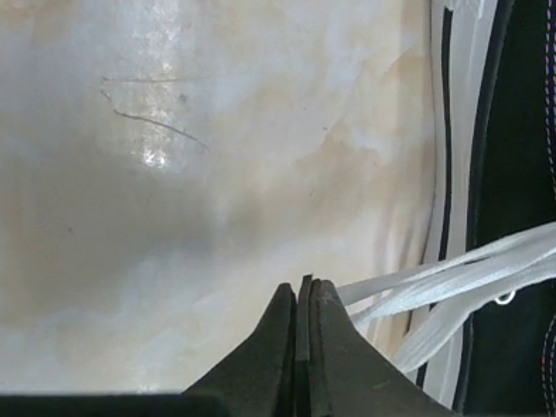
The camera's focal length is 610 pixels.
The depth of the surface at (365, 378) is 9 cm.
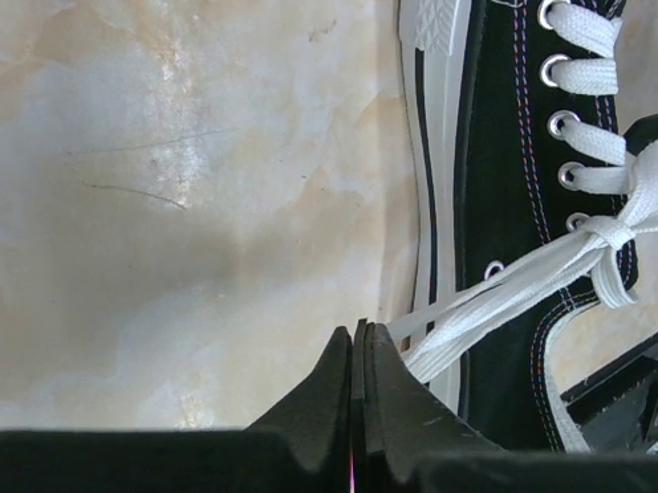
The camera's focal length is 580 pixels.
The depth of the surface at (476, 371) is 22 cm.
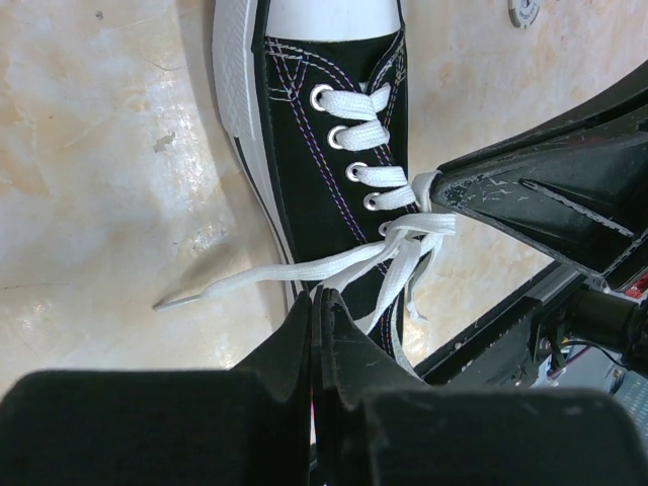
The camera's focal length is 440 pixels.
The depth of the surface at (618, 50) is 43 cm.
